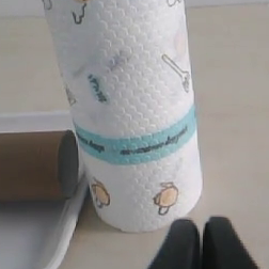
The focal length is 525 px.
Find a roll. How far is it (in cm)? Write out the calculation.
Position in the image: (121, 54)
Edge pixels: (58, 59), (187, 45)
Size in the image = √((187 − 58)² + (59 − 45)²) = 130 px
Actual size ≈ 7.7 cm
Distance from the camera = focal length × actual size / size in the image = 525 × 7.7 / 130 = 31.1 cm
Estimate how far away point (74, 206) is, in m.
0.382
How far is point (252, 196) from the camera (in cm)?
38.2
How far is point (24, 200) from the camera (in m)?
0.382
